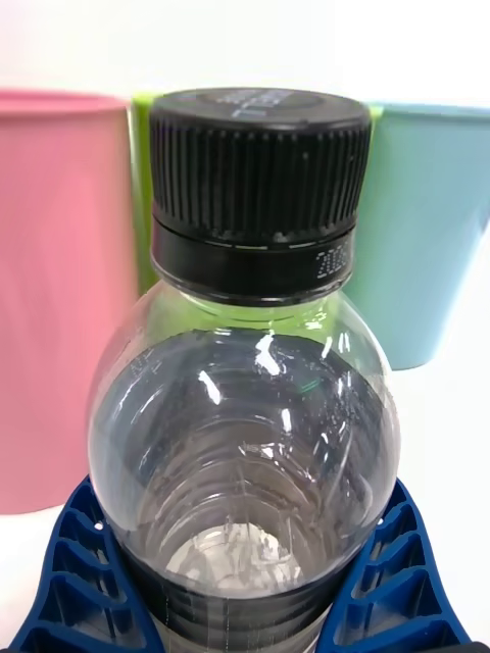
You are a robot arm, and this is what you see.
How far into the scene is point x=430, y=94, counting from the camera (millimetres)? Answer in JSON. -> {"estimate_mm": 448}
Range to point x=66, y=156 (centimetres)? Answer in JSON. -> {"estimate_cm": 16.5}
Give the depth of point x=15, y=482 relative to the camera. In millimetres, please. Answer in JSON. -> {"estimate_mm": 232}
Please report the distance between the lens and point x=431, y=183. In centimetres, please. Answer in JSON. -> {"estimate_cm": 29.4}
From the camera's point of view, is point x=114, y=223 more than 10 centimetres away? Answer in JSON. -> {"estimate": true}
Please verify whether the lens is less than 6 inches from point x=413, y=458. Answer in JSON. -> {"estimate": false}
